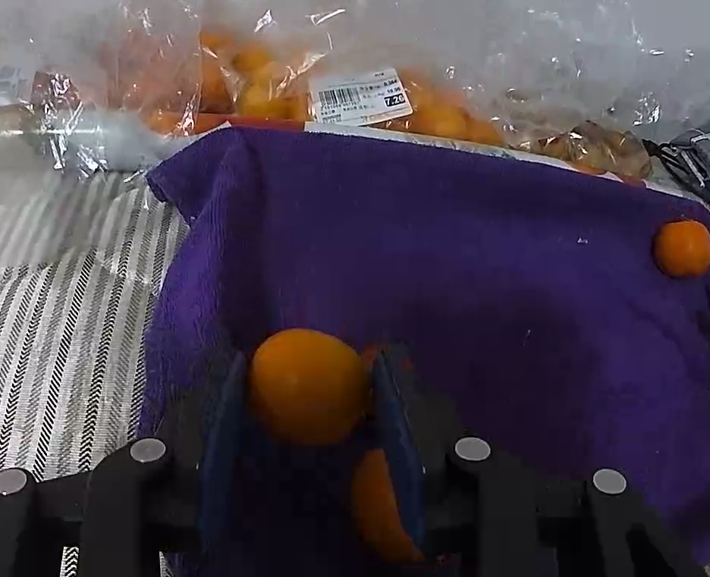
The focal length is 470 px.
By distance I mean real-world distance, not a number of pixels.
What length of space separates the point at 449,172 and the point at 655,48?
0.253 meters

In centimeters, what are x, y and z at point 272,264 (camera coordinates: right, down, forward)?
(-3.3, -1.0, 18.4)

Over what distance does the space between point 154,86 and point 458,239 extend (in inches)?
6.68

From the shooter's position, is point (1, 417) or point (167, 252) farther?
point (167, 252)

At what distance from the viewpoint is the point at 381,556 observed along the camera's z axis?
0.380ft

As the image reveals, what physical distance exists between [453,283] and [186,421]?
0.481ft

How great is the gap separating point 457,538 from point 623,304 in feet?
0.676

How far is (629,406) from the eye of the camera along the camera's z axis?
0.597 feet

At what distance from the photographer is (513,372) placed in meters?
0.182

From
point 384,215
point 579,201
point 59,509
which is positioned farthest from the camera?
point 579,201

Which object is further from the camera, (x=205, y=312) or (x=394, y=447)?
(x=205, y=312)

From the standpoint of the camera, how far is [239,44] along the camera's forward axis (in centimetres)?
24.4

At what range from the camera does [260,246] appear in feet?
0.596

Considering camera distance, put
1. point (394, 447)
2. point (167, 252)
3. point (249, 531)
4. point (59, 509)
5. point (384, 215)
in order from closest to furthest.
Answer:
point (59, 509) < point (394, 447) < point (249, 531) < point (167, 252) < point (384, 215)

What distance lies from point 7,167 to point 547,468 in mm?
285

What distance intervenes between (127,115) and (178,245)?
71 millimetres

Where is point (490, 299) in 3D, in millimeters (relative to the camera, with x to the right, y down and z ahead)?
(62, 6, 206)

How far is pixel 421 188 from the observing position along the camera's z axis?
0.728ft

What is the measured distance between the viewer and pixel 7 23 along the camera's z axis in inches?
6.74

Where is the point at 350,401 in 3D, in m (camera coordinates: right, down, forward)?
(-0.001, 0.030, 0.120)

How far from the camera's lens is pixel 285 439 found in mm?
120

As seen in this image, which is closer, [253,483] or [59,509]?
[59,509]

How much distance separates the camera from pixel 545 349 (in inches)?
7.64
